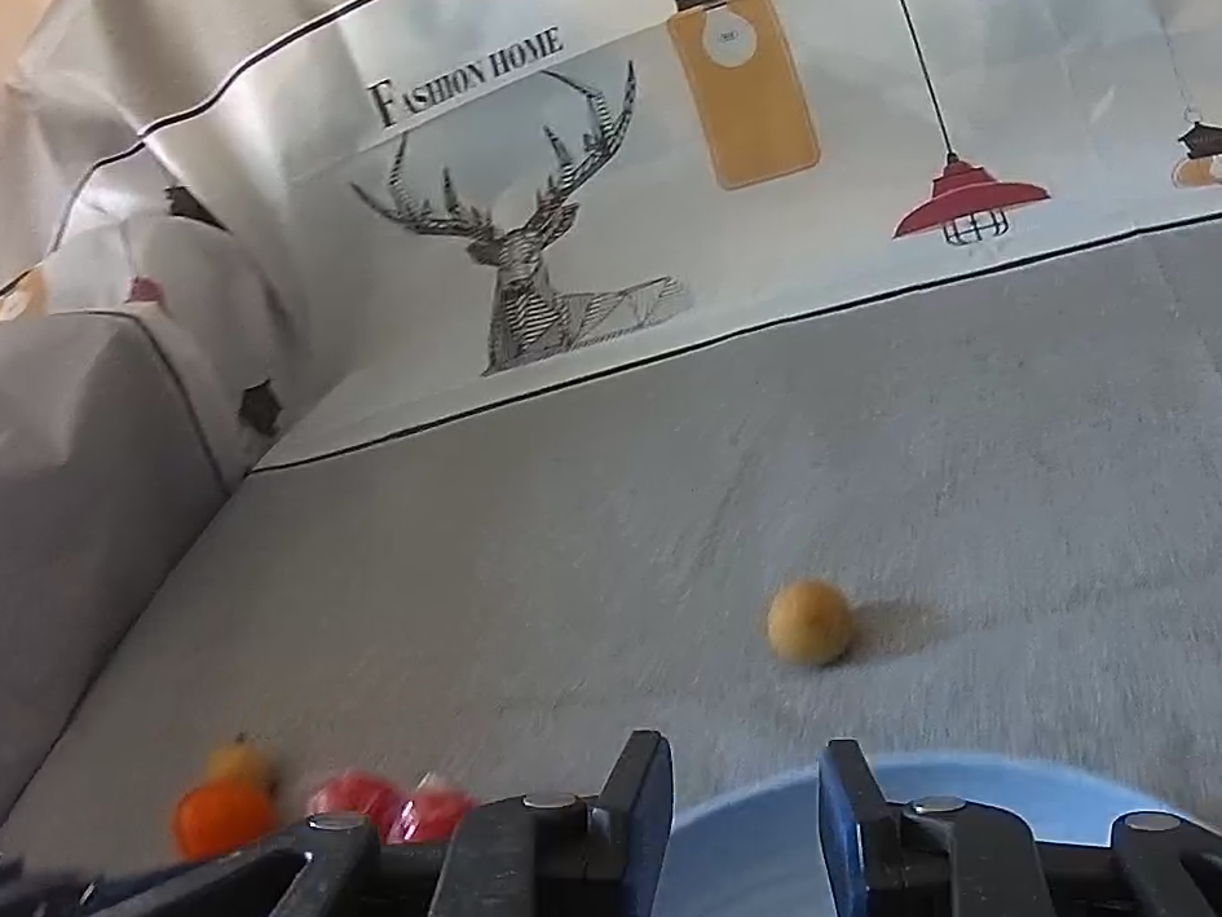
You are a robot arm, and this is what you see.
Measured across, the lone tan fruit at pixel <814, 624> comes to 27 millimetres.
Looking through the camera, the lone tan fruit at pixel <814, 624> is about 281 millimetres away.
